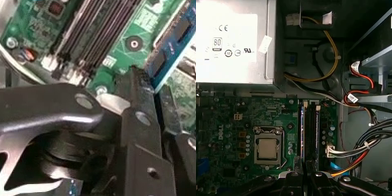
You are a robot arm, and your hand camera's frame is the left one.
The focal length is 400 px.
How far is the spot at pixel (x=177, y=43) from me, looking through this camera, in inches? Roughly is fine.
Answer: 7 in
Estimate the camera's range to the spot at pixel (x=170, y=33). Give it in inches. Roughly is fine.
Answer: 7 in
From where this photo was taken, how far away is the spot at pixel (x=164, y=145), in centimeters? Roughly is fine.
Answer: 13 cm
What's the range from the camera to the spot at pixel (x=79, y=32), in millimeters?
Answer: 266 mm
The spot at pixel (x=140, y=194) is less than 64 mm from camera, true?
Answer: no
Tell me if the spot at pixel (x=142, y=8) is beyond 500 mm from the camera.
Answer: no
